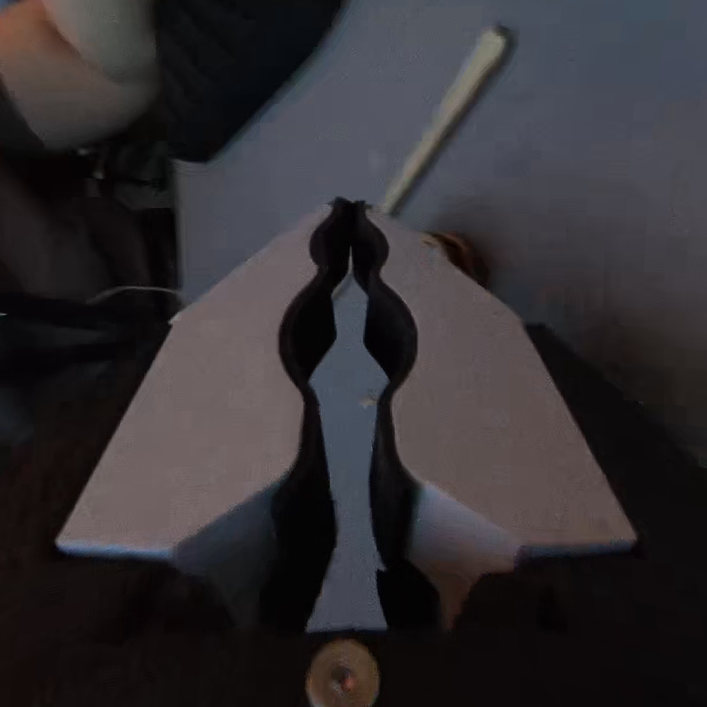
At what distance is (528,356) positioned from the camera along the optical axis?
0.294ft

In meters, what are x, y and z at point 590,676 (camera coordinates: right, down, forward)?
(0.020, 0.026, 0.056)

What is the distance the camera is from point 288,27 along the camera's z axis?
0.199 m

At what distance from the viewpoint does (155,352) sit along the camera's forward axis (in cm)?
9.1

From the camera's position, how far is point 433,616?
172 mm

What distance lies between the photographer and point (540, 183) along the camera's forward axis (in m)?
0.133

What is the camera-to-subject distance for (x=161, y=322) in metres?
0.405

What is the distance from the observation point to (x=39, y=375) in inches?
14.12

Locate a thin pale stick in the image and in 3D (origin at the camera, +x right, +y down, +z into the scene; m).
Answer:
[445,121], at (0.024, -0.063, 0.153)

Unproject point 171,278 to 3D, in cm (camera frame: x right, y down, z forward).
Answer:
(-12.6, -5.8, 41.7)

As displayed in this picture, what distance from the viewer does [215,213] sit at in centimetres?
29.7
